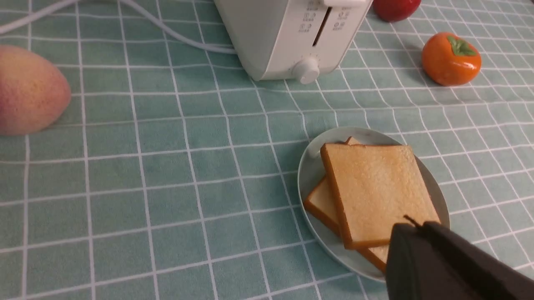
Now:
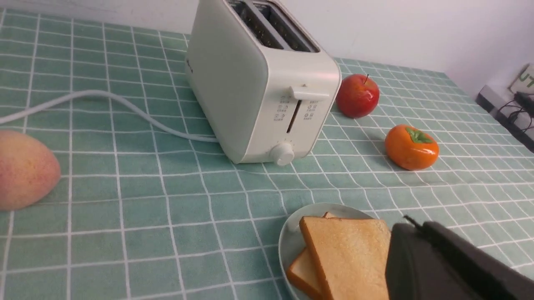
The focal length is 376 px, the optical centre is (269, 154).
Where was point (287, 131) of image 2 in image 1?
[313, 45]
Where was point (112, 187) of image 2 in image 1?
[127, 107]
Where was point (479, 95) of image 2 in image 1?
out of view
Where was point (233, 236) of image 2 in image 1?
[252, 162]
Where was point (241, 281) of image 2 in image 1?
[259, 209]
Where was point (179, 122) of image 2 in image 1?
[194, 28]
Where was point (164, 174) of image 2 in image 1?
[180, 92]
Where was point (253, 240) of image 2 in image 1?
[272, 166]
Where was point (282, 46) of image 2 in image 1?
out of view
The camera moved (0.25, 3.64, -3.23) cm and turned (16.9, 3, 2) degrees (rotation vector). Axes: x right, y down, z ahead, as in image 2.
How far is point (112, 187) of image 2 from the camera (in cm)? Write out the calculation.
In image 1: (127, 107)
Lens distortion: small
Without the rotation = (127, 107) rotated by (-16.9, -3, -2) degrees = (103, 225)
Parallax in y = 225 − 187 = 38 px
Pixels from centre = 225 − 154 = 71 px
Depth = (focal length × move down − pixels from centre × move ahead) / parallax = (376 × 3.64 − 71 × (-3.23)) / 38 = (1368.64 − (-229.33)) / 38 = 1597.97 / 38 = 42.1 cm
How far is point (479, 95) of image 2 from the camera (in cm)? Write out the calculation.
In image 1: out of view, so can't triangulate
Estimated depth ≈ 120.1 cm
